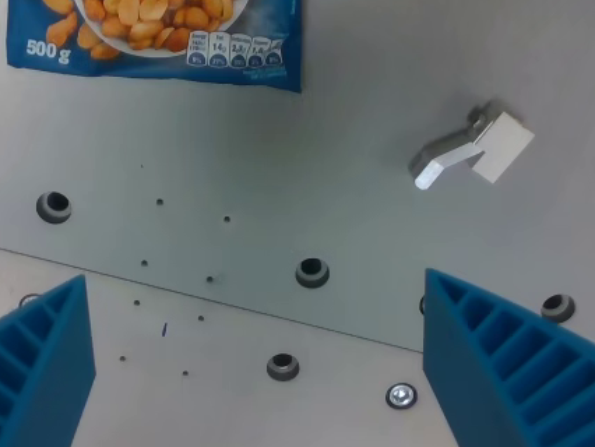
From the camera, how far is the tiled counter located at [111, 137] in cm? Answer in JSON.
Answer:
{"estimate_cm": null}
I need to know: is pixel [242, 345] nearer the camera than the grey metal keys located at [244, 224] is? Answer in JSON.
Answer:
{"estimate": null}
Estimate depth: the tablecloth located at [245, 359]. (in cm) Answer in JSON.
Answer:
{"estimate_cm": null}
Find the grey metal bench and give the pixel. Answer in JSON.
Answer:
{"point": [425, 16]}
